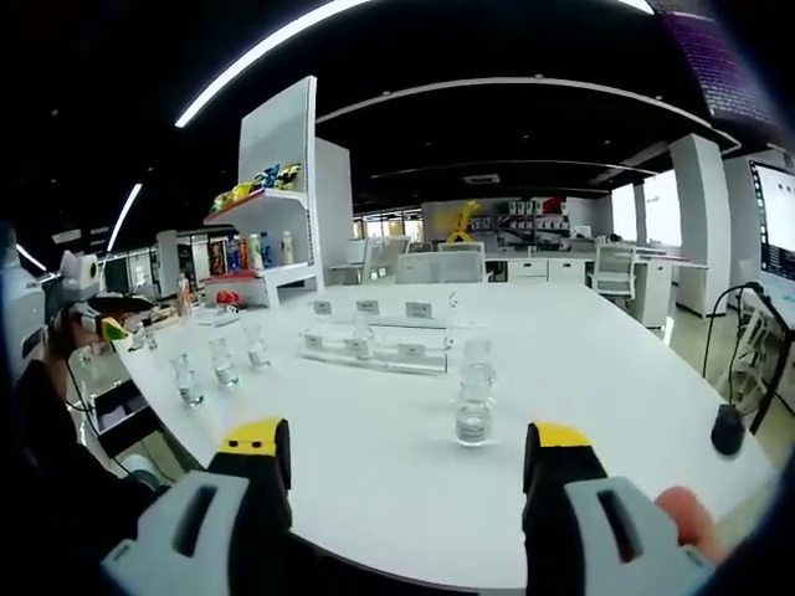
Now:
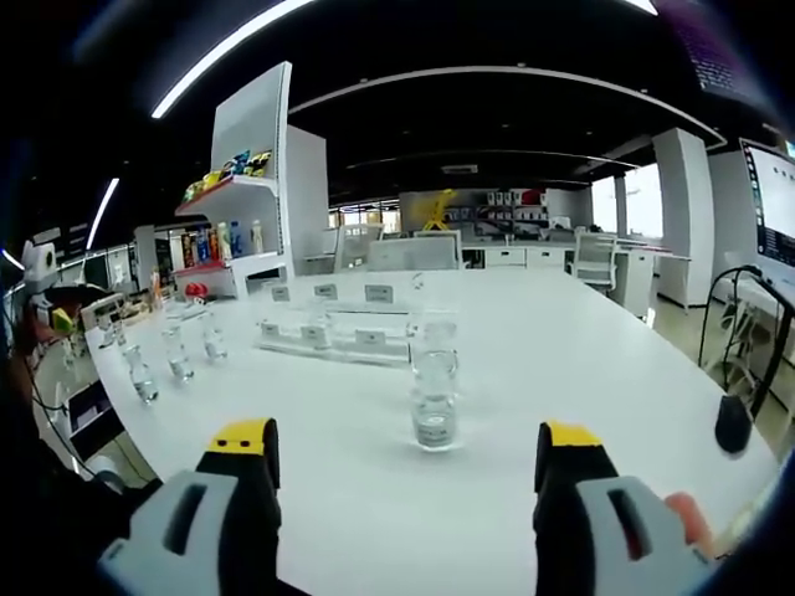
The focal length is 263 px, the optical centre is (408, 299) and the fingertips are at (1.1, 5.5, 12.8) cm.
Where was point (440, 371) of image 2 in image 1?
[481, 380]
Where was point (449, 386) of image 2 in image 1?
[486, 392]
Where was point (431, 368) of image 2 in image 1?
[473, 377]
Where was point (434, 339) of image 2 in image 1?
[472, 353]
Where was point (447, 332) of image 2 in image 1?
[484, 347]
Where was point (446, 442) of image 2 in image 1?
[483, 438]
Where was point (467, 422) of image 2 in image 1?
[501, 422]
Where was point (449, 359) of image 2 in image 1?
[488, 370]
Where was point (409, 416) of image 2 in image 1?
[452, 417]
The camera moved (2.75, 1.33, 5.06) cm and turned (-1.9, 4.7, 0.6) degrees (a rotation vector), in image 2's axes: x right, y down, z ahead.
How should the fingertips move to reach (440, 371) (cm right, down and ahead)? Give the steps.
In image 1: (481, 380)
Lens distortion: too large to triangulate
Depth by eye ~ 21.2 cm
Right of the camera ~ 2.7 cm
Down from the camera ~ 6.0 cm
From the fingertips = (right, down, depth) - fingertips = (2.7, 6.0, 21.2) - (1.1, 5.5, 12.8) = (1.6, 0.5, 8.4) cm
If I closed now, would that point be between the fingertips? no
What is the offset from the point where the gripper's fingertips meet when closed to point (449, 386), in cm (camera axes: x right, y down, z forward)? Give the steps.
In image 1: (486, 392)
Lens distortion: too large to triangulate
Depth by eye ~ 21.7 cm
Right of the camera ~ 3.5 cm
Down from the camera ~ 7.6 cm
From the fingertips = (right, down, depth) - fingertips = (3.5, 7.6, 21.7) - (1.1, 5.5, 12.8) = (2.4, 2.1, 8.9) cm
If I closed now, would that point be between the fingertips? no
